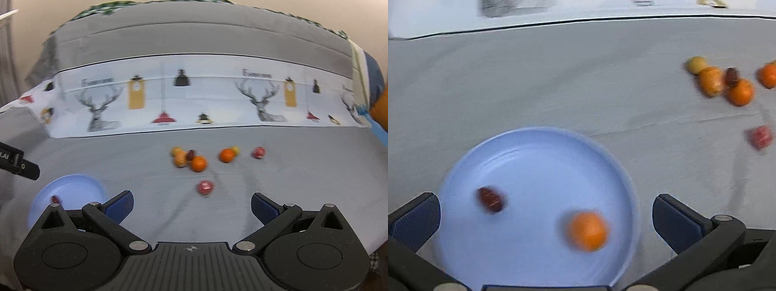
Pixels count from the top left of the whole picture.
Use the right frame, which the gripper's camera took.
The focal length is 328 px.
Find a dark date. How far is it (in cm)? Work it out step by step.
Position in the image: (491, 200)
Edge pixels: (479, 188), (502, 209)
Apparent size = √((502 − 479)² + (209 − 188)²) = 31 px
Real size ≈ 3.1 cm
Distance from the camera = focal length × real size / apparent size = 328 × 3.1 / 31 = 32.8 cm
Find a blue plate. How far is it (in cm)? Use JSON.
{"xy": [541, 162], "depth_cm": 35.7}
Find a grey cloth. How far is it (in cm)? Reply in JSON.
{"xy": [558, 79], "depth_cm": 43.3}
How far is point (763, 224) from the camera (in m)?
0.30
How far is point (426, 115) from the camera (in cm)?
40.2
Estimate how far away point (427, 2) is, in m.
0.52
